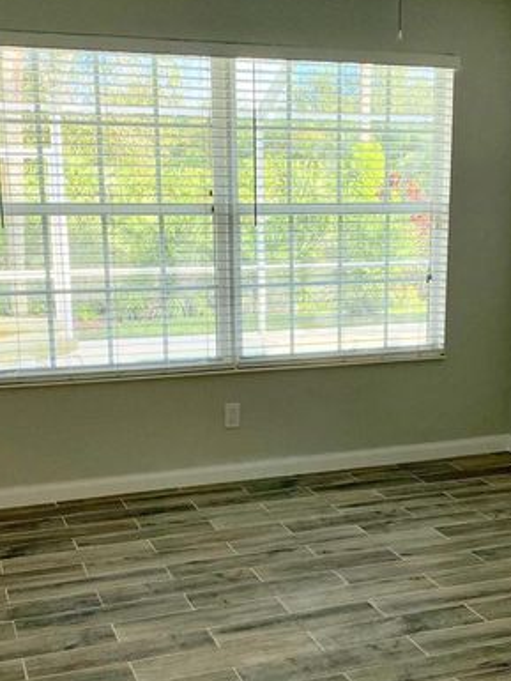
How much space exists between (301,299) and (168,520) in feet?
4.29

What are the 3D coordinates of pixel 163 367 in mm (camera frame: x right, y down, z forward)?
(-437, 130, 4595)

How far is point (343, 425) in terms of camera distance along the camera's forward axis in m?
4.94

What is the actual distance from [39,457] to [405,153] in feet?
7.68

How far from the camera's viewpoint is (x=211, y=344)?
466 centimetres

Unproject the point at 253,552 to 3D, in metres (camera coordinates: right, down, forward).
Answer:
(-0.01, 0.86, 3.81)

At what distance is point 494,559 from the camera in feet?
12.1

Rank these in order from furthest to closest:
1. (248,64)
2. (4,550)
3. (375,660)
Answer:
(248,64), (4,550), (375,660)

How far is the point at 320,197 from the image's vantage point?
15.6 ft

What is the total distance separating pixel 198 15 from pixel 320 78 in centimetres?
65

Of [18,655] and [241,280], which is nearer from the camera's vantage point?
[18,655]

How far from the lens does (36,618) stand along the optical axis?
128 inches

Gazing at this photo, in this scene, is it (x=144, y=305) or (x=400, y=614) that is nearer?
(x=400, y=614)

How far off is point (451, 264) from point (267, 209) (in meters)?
1.07

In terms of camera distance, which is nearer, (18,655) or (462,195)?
(18,655)

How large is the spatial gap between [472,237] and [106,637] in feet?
9.74

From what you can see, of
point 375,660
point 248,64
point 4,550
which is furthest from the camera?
point 248,64

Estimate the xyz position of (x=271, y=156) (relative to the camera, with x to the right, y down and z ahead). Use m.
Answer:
(0.08, -0.87, 4.63)

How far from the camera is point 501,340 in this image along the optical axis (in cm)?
520

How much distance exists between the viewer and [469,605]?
10.7 feet

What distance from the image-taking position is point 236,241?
15.2 ft

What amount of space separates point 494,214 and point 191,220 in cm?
165

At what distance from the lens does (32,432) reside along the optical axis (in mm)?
4419
